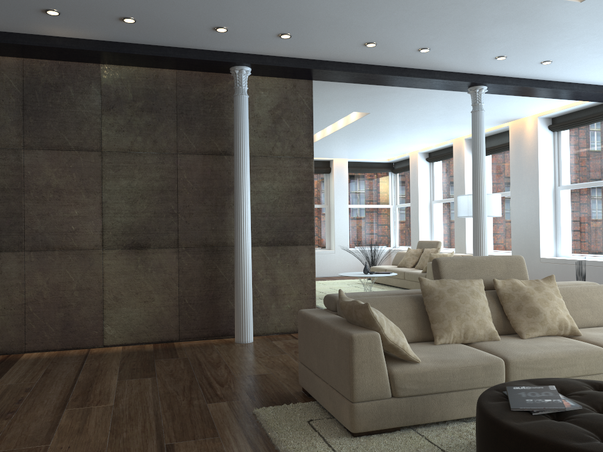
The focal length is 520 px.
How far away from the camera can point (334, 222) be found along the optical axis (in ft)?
43.8

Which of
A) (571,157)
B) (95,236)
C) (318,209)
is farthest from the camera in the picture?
(318,209)

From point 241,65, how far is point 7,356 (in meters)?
3.67

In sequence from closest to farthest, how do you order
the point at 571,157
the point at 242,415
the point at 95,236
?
1. the point at 242,415
2. the point at 95,236
3. the point at 571,157

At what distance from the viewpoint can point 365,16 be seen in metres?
4.49

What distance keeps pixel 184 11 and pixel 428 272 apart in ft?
20.9

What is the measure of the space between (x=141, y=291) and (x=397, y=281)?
19.8 ft

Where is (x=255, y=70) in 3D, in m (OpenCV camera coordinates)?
(-0.50, -1.67, 5.60)

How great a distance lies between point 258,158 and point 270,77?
36.3 inches

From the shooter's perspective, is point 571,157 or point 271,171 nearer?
point 271,171

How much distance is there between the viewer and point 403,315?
3.57m

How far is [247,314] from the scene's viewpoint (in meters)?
5.45

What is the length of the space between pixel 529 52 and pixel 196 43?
3.41 metres

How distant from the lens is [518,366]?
3144 millimetres

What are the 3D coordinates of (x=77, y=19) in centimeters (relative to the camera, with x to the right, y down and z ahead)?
(-192, -177, 447)

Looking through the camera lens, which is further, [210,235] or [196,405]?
[210,235]

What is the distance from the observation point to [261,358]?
478cm

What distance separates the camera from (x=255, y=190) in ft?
19.1

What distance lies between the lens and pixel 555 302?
148 inches

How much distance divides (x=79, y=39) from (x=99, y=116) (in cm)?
78

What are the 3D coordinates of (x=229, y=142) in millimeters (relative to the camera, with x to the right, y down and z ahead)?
(-793, -922, 5740)

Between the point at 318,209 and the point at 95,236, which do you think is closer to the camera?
the point at 95,236

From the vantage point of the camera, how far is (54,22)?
4515 mm
